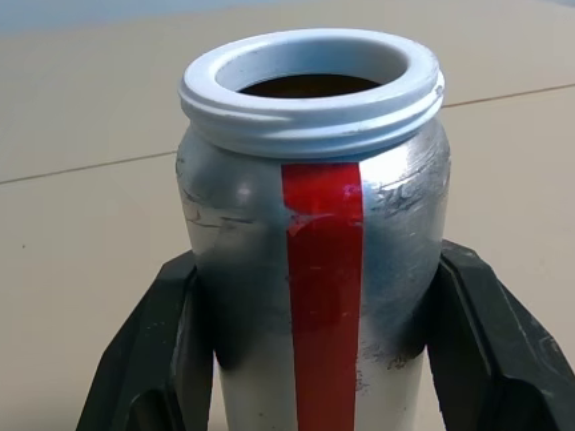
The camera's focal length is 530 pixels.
Input: Where along the depth axis is point (x=265, y=210), counting from the camera? Round it.
Output: Roughly 3in
Input: Seen from the camera, which is farther off, point (x=280, y=150) or point (x=65, y=383)?
Output: Point (x=65, y=383)
Input: What's the distance from my viewpoint to point (x=462, y=261)? Round it.
Output: Roughly 4in
Input: Depth check: which is nearer the camera, point (x=276, y=399) or point (x=153, y=361)?
Output: Point (x=153, y=361)
Input: Need depth of point (x=334, y=68) from the camera. Round it.
Output: Roughly 4in
